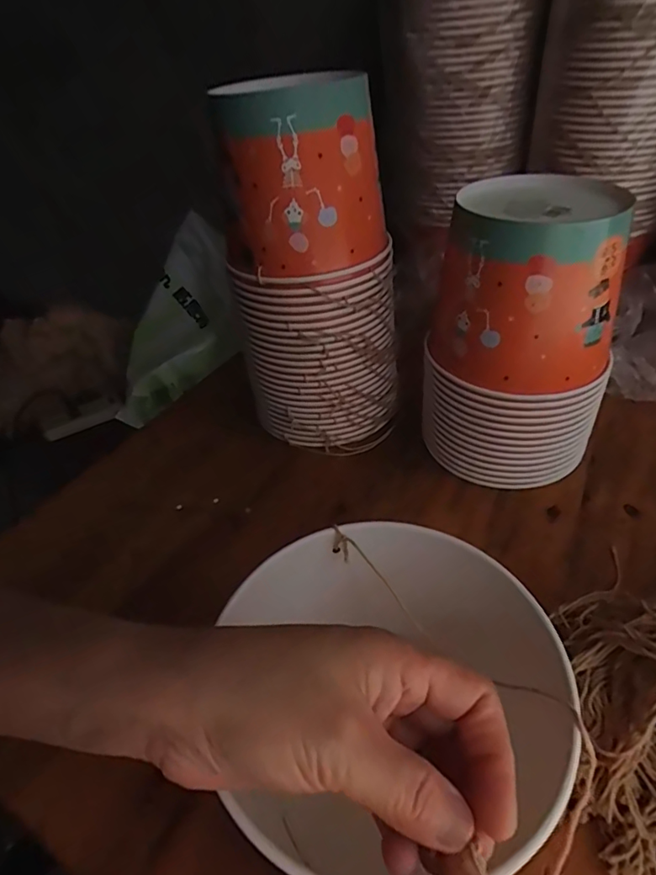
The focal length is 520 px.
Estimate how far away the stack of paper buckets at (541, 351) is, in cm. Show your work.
Edge pixels: (545, 175), (500, 489)
True span ≈ 27.6 cm
Apparent span = √((545 − 500)² + (489 − 175)²) = 317 px
Distance = focal length × true span ÷ apparent span = 520 × 27.6 ÷ 317 = 45.3 cm
